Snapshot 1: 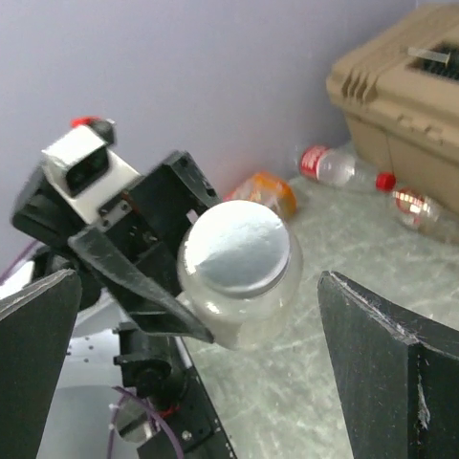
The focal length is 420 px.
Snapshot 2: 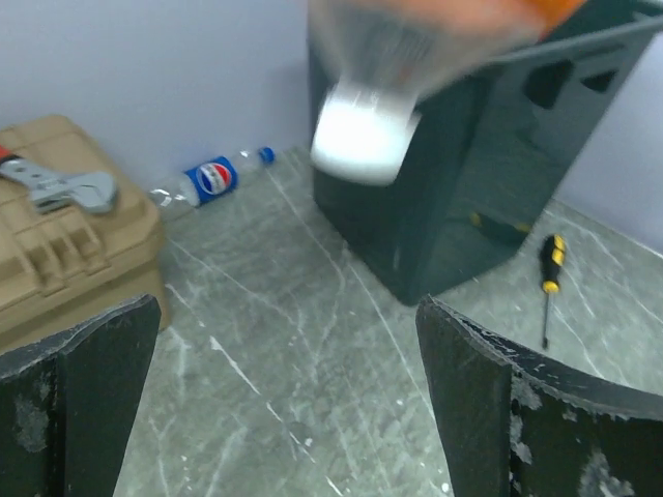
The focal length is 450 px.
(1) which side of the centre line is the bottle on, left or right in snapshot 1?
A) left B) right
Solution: B)
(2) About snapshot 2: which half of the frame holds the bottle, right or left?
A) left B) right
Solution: A)
